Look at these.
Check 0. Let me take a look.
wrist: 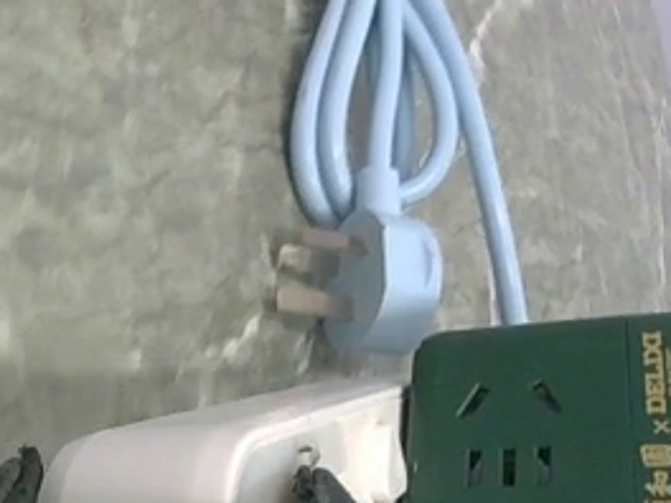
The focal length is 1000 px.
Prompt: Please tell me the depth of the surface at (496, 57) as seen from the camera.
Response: 44.8 centimeters

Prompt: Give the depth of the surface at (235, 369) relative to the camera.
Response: 23.0 centimeters

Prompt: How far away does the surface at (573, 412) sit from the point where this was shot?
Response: 18.2 centimeters

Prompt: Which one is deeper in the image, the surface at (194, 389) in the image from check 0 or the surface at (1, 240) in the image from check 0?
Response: the surface at (194, 389) in the image from check 0

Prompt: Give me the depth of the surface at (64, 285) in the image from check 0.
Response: 19.3 centimeters

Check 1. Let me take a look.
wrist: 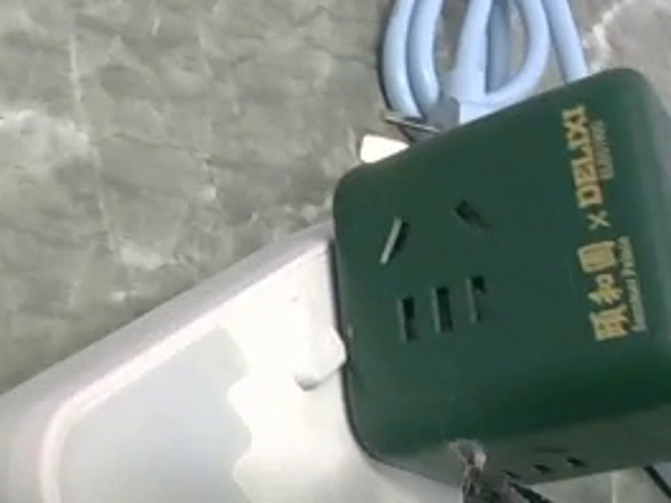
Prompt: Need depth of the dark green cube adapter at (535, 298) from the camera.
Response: 15.8 centimeters

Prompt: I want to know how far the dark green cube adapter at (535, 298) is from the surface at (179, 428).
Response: 5.9 centimeters

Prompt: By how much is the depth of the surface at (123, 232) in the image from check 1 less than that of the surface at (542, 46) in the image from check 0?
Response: 30.6 centimeters

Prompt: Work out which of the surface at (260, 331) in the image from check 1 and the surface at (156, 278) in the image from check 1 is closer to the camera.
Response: the surface at (260, 331) in the image from check 1

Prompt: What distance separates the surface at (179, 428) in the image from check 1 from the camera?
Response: 13.6 centimeters

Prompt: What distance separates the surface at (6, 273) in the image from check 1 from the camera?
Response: 17.9 centimeters

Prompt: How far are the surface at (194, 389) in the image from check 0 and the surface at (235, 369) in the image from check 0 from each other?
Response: 1.7 centimeters

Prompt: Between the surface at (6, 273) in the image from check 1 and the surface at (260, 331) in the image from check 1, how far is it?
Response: 5.4 centimeters

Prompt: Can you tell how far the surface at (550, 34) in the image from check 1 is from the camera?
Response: 30.9 centimeters

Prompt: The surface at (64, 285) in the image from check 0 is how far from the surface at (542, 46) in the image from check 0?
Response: 36.7 centimeters

